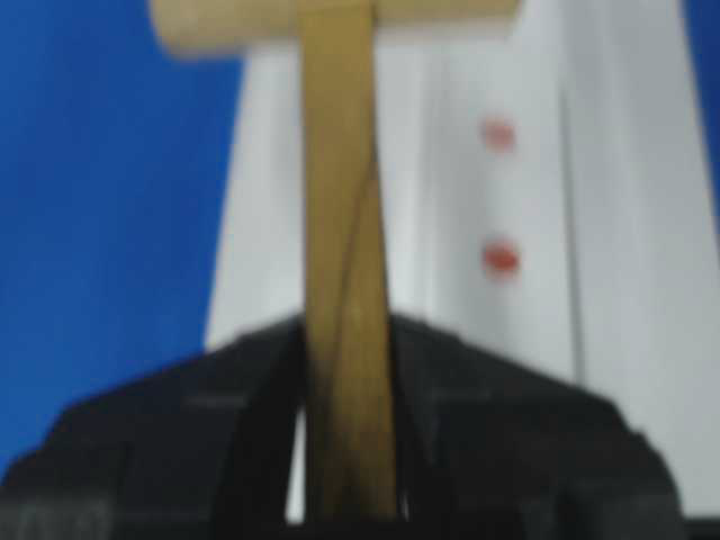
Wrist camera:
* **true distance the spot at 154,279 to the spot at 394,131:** 5.1 inches
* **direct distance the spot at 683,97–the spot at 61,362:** 12.8 inches
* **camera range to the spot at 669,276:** 13.1 inches
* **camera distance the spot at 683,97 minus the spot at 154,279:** 3.2 inches
